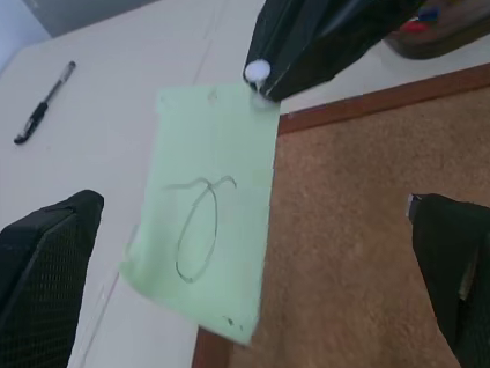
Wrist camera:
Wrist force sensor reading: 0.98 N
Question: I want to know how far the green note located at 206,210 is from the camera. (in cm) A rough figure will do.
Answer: 14 centimetres

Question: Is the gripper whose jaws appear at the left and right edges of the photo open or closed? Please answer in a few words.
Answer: The gripper is open.

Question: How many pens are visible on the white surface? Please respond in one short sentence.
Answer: There is one pen visible on the white surface.

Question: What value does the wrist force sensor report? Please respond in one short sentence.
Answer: The wrist force sensor reports 0.98 N.

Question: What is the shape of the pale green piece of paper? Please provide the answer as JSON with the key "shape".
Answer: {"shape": "rectangle"}

